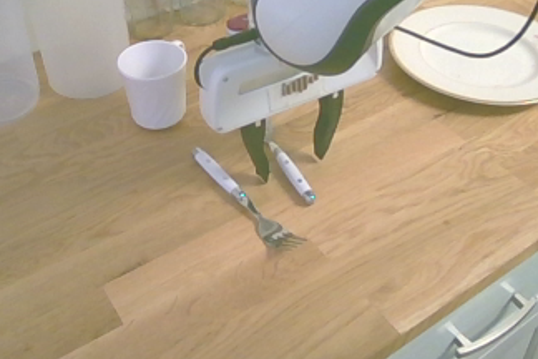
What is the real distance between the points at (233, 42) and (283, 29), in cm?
15.2
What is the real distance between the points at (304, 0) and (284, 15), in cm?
2.0
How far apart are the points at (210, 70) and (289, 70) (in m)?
0.083
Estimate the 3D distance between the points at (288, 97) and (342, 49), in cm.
21.2
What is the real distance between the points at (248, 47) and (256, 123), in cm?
8.9
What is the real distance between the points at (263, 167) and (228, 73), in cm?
14.4
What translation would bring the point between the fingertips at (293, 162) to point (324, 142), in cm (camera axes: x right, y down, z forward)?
3.6, -2.3, 0.0
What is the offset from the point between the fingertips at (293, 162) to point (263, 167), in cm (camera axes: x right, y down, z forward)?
-3.4, 0.2, -3.6
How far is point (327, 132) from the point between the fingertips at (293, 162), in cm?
5.4
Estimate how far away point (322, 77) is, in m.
0.660
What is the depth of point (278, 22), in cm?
45.4
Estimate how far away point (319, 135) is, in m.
0.743
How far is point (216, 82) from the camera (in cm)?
60.0
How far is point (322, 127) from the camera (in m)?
0.728
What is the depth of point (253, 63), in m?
0.607
